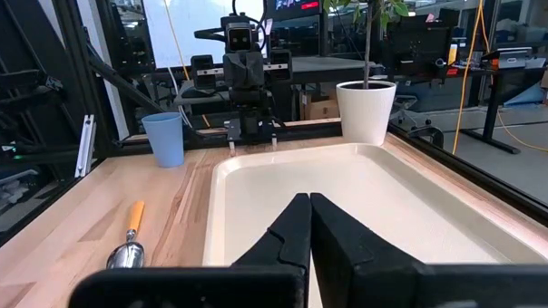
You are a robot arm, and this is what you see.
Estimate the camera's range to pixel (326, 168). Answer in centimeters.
57.9 centimeters
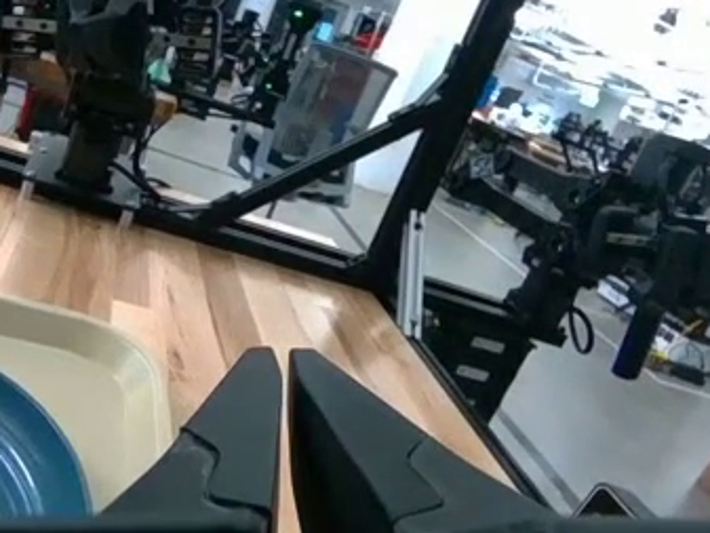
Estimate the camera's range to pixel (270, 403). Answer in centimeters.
8.3 centimeters
